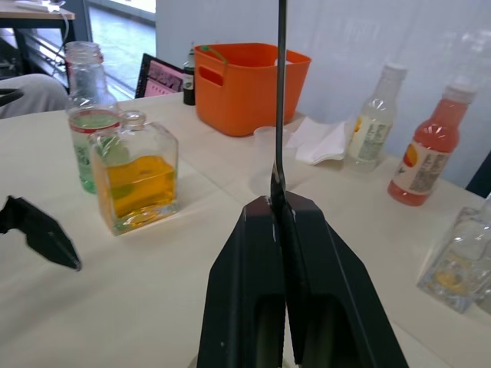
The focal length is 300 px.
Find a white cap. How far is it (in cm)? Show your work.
Location: (459, 92)
Edges: (445, 88), (474, 96)
Span in the image = √((474 − 445)² + (96 − 88)²) = 30 px
Physical span ≈ 3.8 cm
Depth = focal length × physical span / span in the image = 300 × 3.8 / 30 = 38.0 cm
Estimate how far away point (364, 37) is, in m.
0.701
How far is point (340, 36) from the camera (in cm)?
73.7
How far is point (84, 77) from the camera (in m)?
0.352
